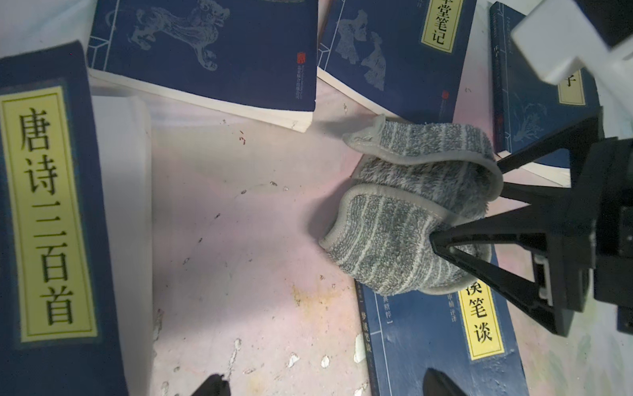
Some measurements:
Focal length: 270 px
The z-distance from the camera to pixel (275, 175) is 188 millimetres.
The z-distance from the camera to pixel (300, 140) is 201 millimetres.
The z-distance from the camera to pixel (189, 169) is 169 millimetres.
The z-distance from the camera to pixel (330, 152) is 208 millimetres.
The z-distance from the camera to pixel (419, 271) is 167 millimetres.
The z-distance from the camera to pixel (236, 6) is 190 millimetres.
